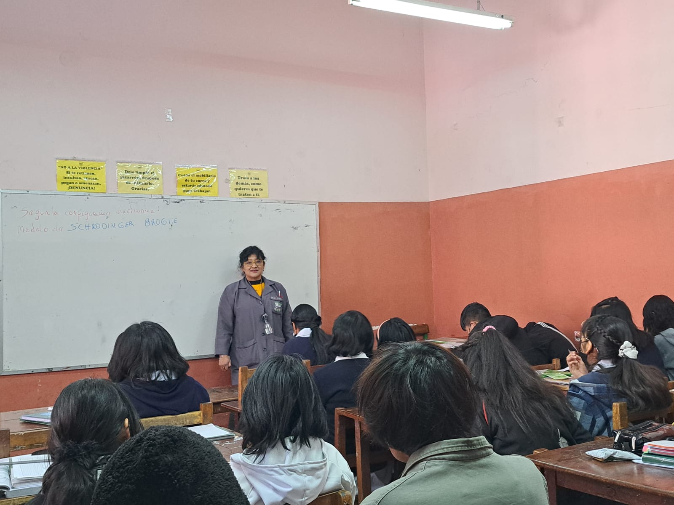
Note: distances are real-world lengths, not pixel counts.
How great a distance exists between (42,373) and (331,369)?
2.41m

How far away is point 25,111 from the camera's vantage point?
4.40 m

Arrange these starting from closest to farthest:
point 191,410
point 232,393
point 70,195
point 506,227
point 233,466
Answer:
point 233,466 < point 191,410 < point 232,393 < point 70,195 < point 506,227

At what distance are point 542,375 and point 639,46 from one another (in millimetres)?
2431

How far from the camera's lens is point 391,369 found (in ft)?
3.99

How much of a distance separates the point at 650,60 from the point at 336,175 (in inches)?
104

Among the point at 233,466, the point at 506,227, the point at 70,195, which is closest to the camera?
the point at 233,466

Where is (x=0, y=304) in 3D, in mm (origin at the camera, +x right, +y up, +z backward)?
(-2269, -354, -4215)

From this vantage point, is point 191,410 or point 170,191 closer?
point 191,410

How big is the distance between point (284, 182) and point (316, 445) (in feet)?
12.2

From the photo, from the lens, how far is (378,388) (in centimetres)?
121

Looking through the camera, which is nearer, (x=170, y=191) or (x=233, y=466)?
(x=233, y=466)

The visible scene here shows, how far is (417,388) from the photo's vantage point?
46.3 inches

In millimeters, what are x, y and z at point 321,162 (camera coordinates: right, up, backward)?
(-138, 809, -5594)

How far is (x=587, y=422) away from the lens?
2.55 meters

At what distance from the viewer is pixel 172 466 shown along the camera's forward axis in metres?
0.59

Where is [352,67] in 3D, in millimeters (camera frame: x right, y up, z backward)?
(143, 1721, -5809)

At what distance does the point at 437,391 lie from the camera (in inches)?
46.2

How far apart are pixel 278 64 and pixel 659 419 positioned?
4128 mm

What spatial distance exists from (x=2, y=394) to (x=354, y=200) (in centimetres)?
321

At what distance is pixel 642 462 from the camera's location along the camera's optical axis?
2.01 metres

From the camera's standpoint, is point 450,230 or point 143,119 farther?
point 450,230

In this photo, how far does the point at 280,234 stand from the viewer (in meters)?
5.35
